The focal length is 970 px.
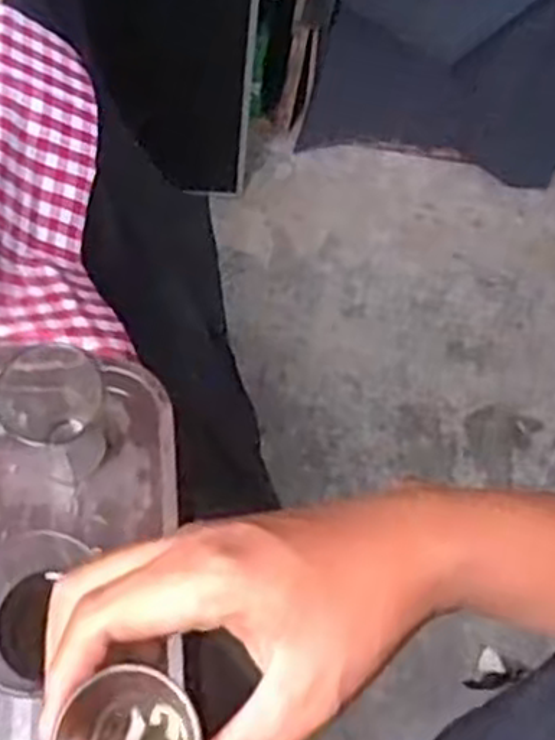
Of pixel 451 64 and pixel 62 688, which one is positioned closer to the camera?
pixel 62 688

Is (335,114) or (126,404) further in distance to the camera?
(335,114)

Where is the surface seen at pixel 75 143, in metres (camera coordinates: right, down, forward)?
(-0.189, -0.211, 0.878)

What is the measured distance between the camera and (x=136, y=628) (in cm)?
33.6

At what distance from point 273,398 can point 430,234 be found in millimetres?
408

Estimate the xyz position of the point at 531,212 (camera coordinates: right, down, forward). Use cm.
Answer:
(43.4, -27.4, 169.5)

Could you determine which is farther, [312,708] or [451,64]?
[451,64]

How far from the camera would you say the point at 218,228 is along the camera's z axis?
158.8cm

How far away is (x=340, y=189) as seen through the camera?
65.91 inches

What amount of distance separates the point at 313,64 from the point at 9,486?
1.021m

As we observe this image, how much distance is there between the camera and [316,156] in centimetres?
168.3

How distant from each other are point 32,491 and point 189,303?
31.66 inches

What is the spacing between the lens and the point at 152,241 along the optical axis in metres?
1.535

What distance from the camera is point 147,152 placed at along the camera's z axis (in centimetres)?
149.0

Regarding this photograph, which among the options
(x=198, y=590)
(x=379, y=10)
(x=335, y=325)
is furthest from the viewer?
(x=335, y=325)

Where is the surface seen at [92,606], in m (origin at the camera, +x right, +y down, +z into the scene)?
(-0.063, 0.079, 0.339)

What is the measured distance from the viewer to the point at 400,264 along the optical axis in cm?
163.1

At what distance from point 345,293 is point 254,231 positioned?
0.587ft

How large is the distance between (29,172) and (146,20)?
20.96 inches

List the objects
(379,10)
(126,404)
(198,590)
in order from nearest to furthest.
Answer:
(198,590) < (126,404) < (379,10)

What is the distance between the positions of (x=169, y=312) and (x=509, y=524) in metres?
1.154

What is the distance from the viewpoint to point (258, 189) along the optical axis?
5.332 ft

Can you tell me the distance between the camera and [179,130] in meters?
1.477
